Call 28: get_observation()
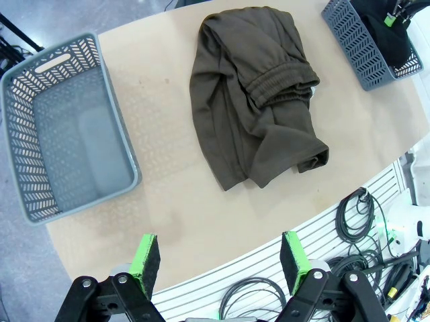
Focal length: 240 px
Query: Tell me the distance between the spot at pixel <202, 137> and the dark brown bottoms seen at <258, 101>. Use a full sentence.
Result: In the real scene, the spot at pixel <202, 137> and the dark brown bottoms seen at <258, 101> are separated by 13.4 centimetres, point to point.
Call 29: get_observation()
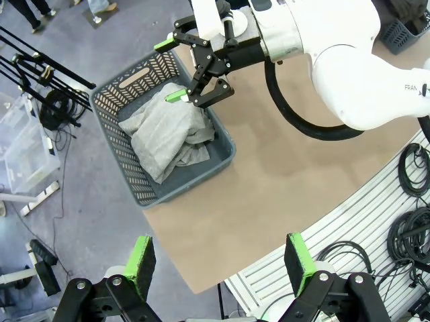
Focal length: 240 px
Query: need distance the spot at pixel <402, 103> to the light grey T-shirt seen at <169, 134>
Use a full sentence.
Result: As the crow flies, the spot at pixel <402, 103> to the light grey T-shirt seen at <169, 134> is 41.6 centimetres.
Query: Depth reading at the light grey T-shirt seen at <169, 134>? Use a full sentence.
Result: The distance between the lens and the light grey T-shirt seen at <169, 134> is 48.9 centimetres.
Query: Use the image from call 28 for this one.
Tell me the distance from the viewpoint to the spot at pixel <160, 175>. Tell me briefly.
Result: The depth of the spot at pixel <160, 175> is 48.0 centimetres.
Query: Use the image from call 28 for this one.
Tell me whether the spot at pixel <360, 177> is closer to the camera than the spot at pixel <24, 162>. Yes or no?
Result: No
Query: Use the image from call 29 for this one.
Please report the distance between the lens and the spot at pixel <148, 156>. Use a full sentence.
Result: Along the camera's viewing axis, the spot at pixel <148, 156> is 52.8 centimetres out.
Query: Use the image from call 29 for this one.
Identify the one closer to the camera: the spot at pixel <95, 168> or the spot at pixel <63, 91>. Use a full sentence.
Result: Between the spot at pixel <95, 168> and the spot at pixel <63, 91>, the one more in the foreground is the spot at pixel <63, 91>.
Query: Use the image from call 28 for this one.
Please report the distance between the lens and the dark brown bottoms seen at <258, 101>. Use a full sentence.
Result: The depth of the dark brown bottoms seen at <258, 101> is 45.6 centimetres.
